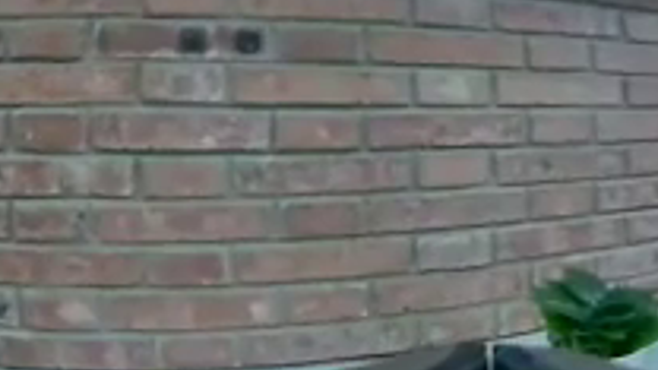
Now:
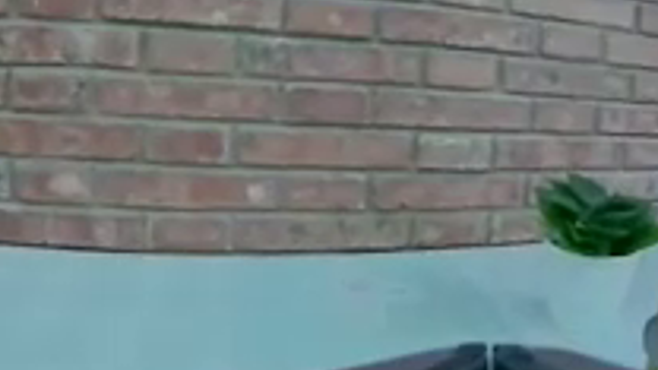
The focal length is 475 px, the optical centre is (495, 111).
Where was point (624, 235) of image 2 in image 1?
[625, 337]
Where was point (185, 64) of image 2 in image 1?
[179, 190]
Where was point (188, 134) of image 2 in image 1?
[188, 257]
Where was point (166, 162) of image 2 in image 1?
[169, 286]
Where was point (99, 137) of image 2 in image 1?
[102, 265]
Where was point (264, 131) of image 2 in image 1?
[262, 249]
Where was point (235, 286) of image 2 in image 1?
out of view
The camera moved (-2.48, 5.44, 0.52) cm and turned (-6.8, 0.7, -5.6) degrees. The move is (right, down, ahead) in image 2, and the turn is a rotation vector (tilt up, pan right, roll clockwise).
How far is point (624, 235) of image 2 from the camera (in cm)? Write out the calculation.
Match in image 1: (625, 337)
Lens distortion: too large to triangulate
Depth by eye ≈ 45.5 cm
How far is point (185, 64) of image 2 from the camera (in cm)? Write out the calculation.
Match in image 1: (179, 190)
Lens distortion: too large to triangulate
Depth by eye ≈ 52.9 cm
